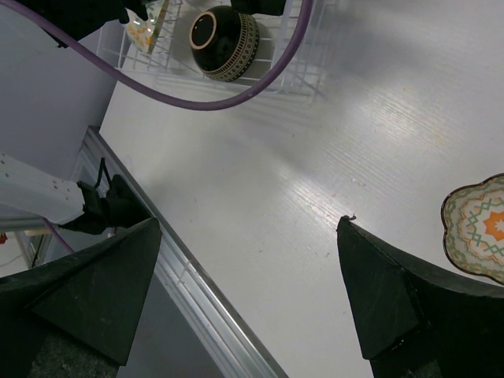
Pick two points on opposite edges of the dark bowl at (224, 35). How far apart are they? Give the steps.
Real span: about 10.1 cm
Edge pixels: (190, 28), (254, 58)
Span in the image = sqrt((254 - 190)^2 + (58 - 28)^2) = 71 px
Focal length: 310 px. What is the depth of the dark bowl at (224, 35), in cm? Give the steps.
Depth = focal length * real span / span in the image = 310 * 10.1 / 71 = 44.1 cm
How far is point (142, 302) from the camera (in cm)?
12.8
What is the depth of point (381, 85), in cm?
37.3
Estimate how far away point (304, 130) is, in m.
0.434
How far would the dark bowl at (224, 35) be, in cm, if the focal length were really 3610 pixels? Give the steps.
Depth = focal length * real span / span in the image = 3610 * 10.1 / 71 = 513.5 cm
